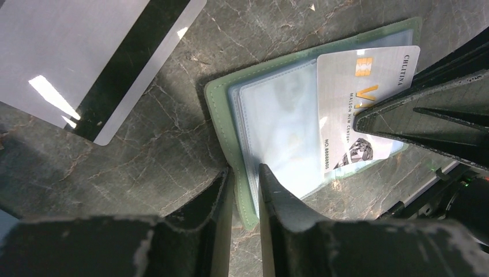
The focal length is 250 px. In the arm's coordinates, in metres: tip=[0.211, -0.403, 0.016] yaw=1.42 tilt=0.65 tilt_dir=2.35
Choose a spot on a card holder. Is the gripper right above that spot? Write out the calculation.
Card holder: pixel (271, 127)
Going straight down, the gripper lands at: (241, 166)
Gap right in the image ≈ 0.018 m
Gap up in the image ≈ 0.024 m
Image right, in the arm's axes = (cos(yaw), sin(yaw)) = (cos(1.42), sin(1.42)) = (0.150, 0.989)
Image up, in the arm's axes = (-sin(yaw), cos(yaw)) = (-0.989, 0.150)
Move = gap right * image right + gap up * image up = 0.018 * (0.150, 0.989) + 0.024 * (-0.989, 0.150) = (-0.021, 0.021) m
Target = tip + move = (0.211, -0.403) + (-0.021, 0.021) = (0.190, -0.382) m
Distance to move = sqrt((-0.021)^2 + 0.021^2) = 0.030 m
Lined up (within 0.02 m)? 0.030 >= 0.02, so no
